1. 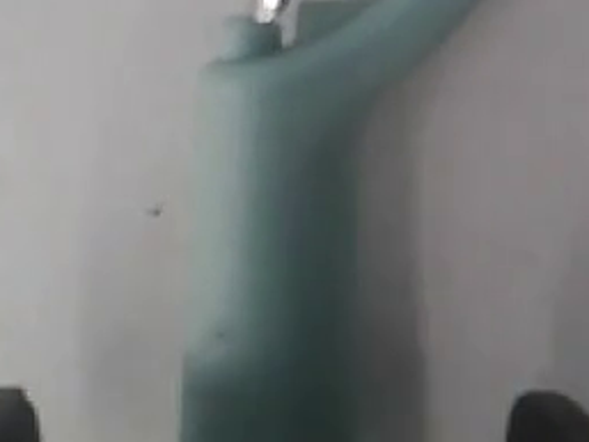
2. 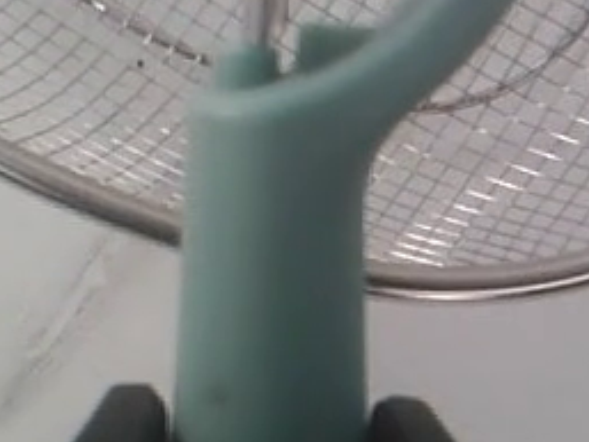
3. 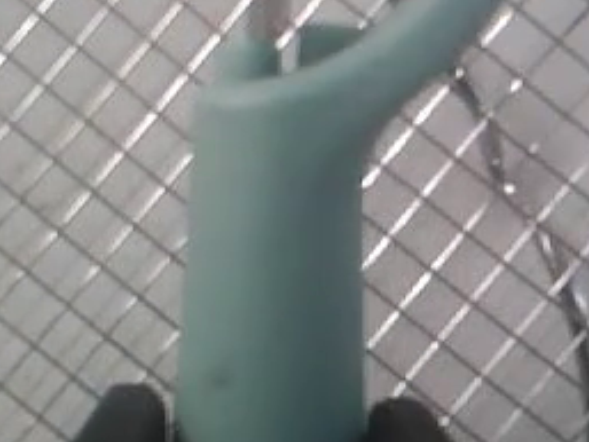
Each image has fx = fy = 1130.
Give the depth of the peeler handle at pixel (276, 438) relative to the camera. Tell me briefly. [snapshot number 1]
5 inches or so.
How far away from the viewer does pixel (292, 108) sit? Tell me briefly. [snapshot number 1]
About 5 inches.
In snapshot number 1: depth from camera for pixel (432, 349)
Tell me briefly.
Approximately 5 inches.
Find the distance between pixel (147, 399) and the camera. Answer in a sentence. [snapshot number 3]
It's roughly 5 inches from the lens.
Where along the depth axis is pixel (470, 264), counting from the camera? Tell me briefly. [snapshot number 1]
About 5 inches.
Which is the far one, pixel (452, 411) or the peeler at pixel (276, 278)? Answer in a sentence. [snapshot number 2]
The more distant is pixel (452, 411).
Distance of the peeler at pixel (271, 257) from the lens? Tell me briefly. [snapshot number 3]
About 4 inches.
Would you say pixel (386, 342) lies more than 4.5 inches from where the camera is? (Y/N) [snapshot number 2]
Y
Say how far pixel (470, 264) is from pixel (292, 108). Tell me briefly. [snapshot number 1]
Roughly 1 inch.
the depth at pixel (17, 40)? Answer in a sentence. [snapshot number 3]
It's about 10 inches away.
